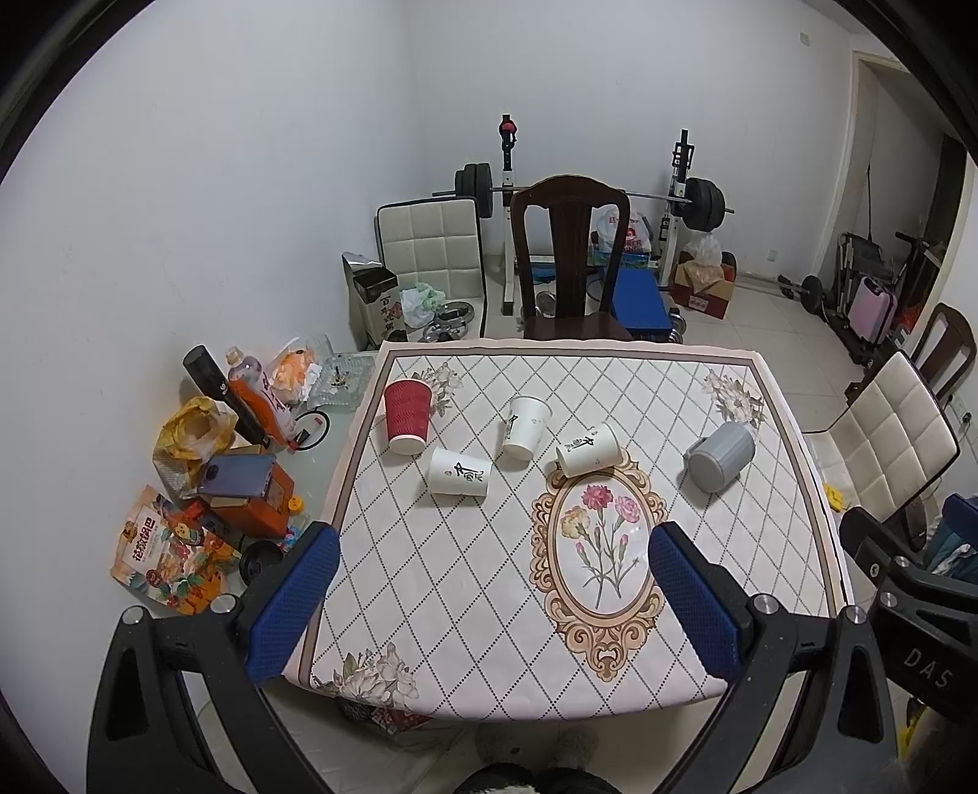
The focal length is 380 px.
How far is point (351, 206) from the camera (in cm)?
106.8
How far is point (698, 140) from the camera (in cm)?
154.8
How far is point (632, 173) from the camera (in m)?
1.803
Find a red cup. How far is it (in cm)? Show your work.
Pixel: (409, 398)
Opposite edges: (408, 378), (408, 454)
Size in the image = 454 - 378 = 76 px
True size ≈ 12.8 cm
Depth = focal length · true size / size in the image = 380 · 12.8 / 76 = 64.0 cm
